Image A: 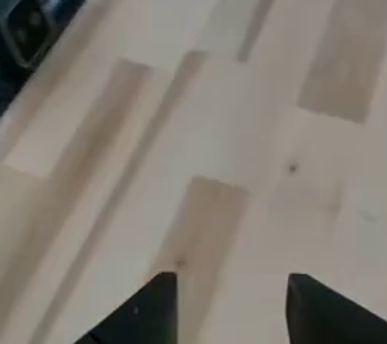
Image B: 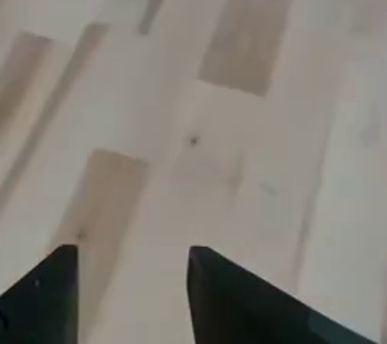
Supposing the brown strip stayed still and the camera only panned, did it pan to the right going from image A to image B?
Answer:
yes
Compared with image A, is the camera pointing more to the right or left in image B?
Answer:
right
